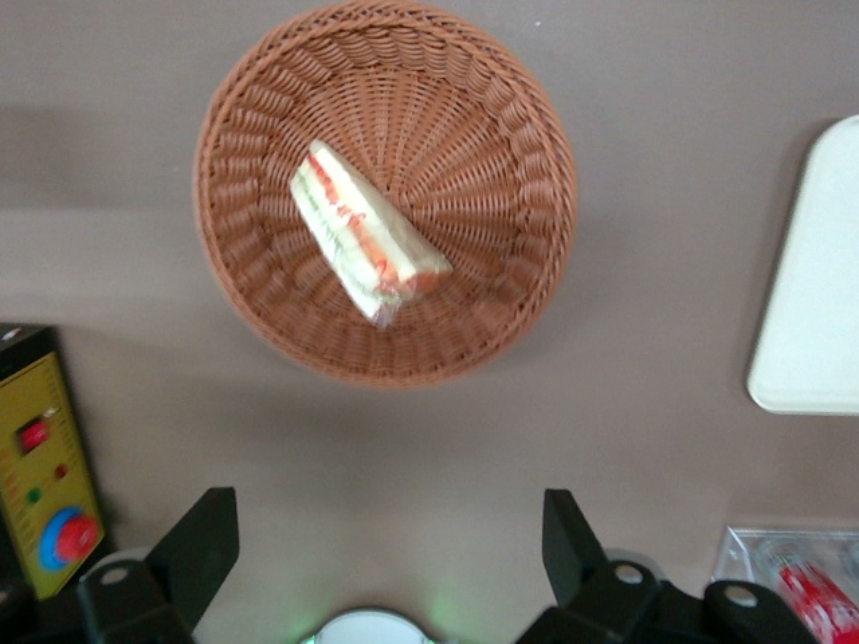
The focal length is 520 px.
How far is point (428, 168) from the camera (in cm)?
42.2
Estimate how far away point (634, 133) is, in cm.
42.0
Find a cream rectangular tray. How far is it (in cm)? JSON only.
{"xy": [812, 295], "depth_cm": 46.4}
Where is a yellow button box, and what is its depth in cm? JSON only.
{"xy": [48, 468], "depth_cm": 49.6}
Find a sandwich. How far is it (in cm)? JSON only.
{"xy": [361, 242], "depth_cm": 35.7}
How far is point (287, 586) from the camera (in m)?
0.621
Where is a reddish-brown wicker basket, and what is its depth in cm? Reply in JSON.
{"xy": [510, 270], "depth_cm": 44.3}
